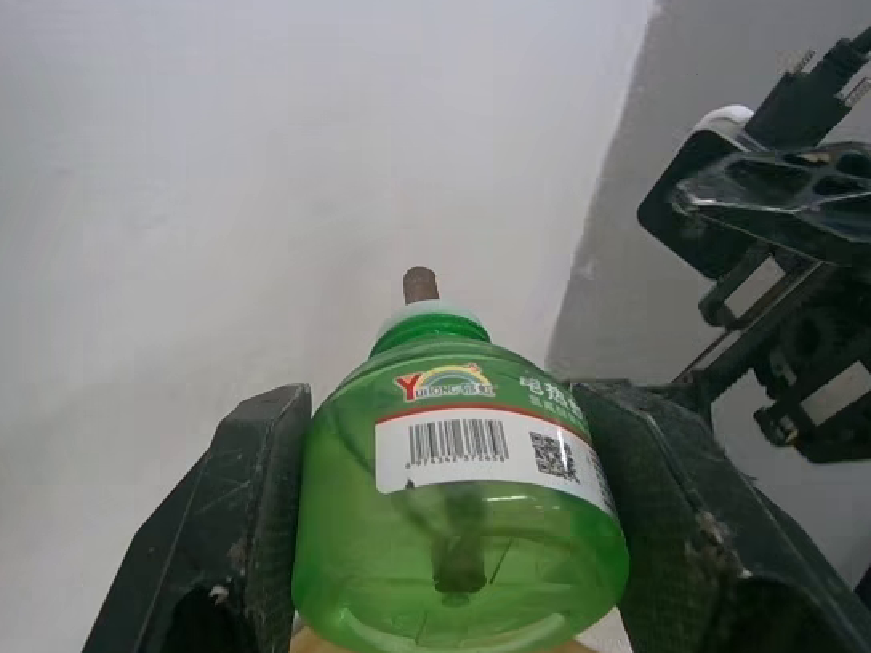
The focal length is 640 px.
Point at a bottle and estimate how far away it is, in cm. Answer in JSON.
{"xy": [463, 541], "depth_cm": 6.6}
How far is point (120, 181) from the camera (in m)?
0.172
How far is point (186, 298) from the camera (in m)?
0.206
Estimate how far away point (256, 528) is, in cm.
6.5
